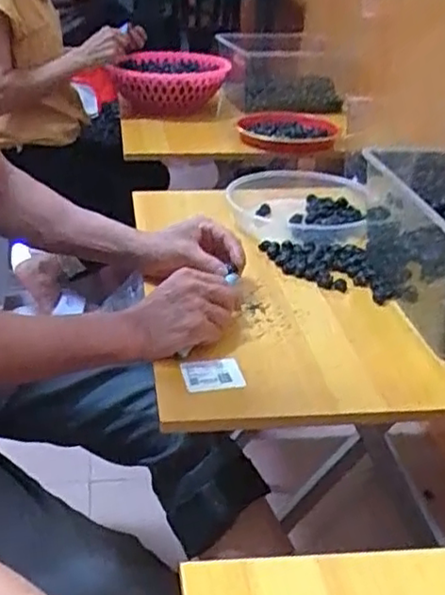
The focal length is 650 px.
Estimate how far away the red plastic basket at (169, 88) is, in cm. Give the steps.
Endpoints: (106, 68), (231, 68)
True span ≈ 31.3 cm
Apparent span = 231 − 106 = 125 px
Depth = focal length × true span ÷ apparent span = 650 × 31.3 ÷ 125 = 162.8 cm
